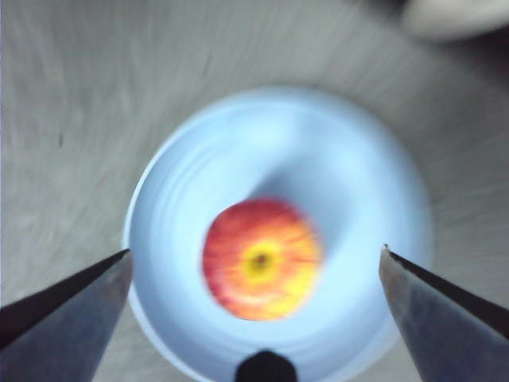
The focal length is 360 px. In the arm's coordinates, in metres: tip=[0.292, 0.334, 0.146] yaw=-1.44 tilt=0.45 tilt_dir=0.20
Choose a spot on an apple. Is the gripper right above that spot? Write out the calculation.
Apple: pixel (262, 259)
Where the gripper would land: (263, 245)
Offset right in the image ≈ -0.001 m
Offset up in the image ≈ -0.008 m
Image right, in the arm's axes = (cos(yaw), sin(yaw)) = (cos(-1.44), sin(-1.44)) = (0.130, -0.991)
Image up, in the arm's axes = (-sin(yaw), cos(yaw)) = (0.991, 0.130)
Move = offset right * image right + offset up * image up = -0.001 * (0.130, -0.991) + (-0.008) * (0.991, 0.130) = (-0.008, 0.000) m
Goal = tip + move = (0.292, 0.334) + (-0.008, 0.000) = (0.284, 0.334) m
Distance to move = sqrt((-0.008)^2 + 0.000^2) = 0.008 m
Lined up (within 0.02 m)? 0.008 < 0.02, so yes
